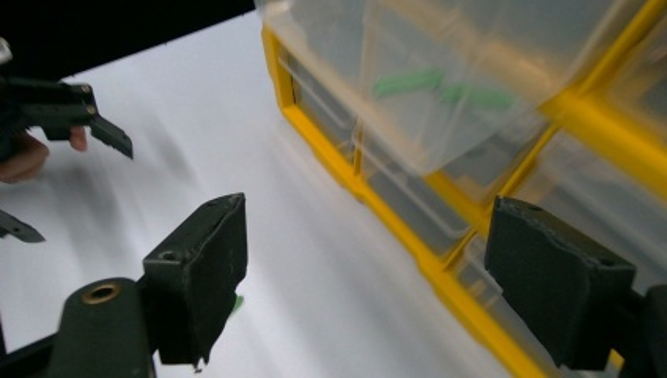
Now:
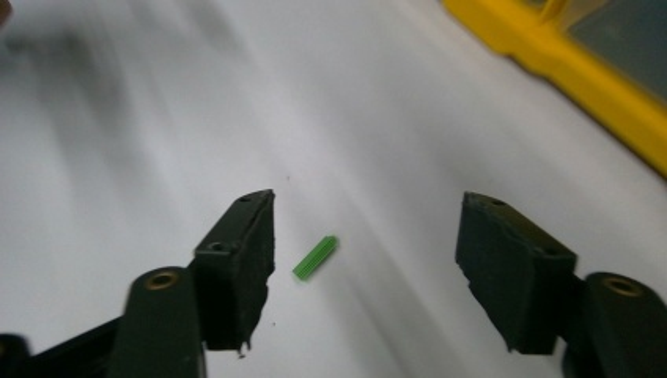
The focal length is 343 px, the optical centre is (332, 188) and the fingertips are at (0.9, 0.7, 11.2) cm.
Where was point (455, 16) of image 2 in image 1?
[319, 160]
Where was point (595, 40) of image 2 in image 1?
[376, 188]
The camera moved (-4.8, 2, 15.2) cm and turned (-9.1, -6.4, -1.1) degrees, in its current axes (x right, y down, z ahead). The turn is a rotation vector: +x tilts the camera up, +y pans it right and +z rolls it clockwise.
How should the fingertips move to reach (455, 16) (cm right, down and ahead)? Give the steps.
Match in image 1: (319, 160)
Lens distortion: small
Without the rotation = (319, 160) rotated by (9.1, 6.4, 1.1) degrees = (359, 104)
Shift in x = 359 - 455 = -96 px
Pixels from centre = 359 - 332 = 27 px
Depth = (focal length * move right - pixels from centre * move ahead) / shift = (343 * (-4.8) - 27 * 15.2) / (-96) = (-1646.4 - 410.4) / (-96) = -2056.8 / (-96) = 21.4 cm
Right of the camera = (x - centre x) * depth / focal length = (455 - 332) * 21.4 / 343 = 7.7 cm
Down from the camera = (y - centre y) * depth / focal length = (16 - 188) * 21.4 / 343 = -10.7 cm
From the fingertips = (right, down, depth) - fingertips = (7.7, -10.7, 21.4) - (0.9, 0.7, 11.2) = (6.8, -11.4, 10.2) cm
Is that point where the fingertips would close? no
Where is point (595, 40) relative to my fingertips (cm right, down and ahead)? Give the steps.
Match in image 1: (376, 188)
Lens distortion: small
Without the rotation = (376, 188) rotated by (9.1, 6.4, 1.1) degrees = (417, 134)
Shift in x = 417 - 595 = -178 px
Pixels from centre = 417 - 332 = 85 px
Depth = (focal length * move right - pixels from centre * move ahead) / shift = (343 * (-4.8) - 85 * 15.2) / (-178) = (-1646.4 - 1292) / (-178) = -2938.4 / (-178) = 16.5 cm
Right of the camera ~ 12.8 cm
Down from the camera ~ -7.2 cm
From the fingertips = (right, down, depth) - fingertips = (12.8, -7.2, 16.5) - (0.9, 0.7, 11.2) = (11.9, -7.9, 5.3) cm
Is that point where the fingertips would close? no
